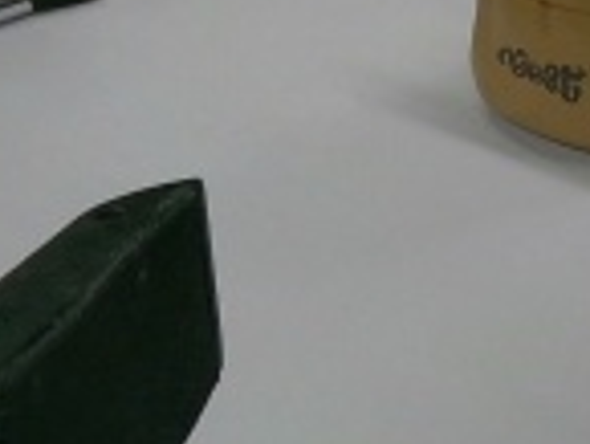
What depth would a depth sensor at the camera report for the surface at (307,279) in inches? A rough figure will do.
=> 11
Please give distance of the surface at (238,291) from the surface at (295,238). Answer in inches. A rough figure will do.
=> 1
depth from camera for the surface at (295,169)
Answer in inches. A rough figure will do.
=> 12
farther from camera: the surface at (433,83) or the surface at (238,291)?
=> surface at (433,83)
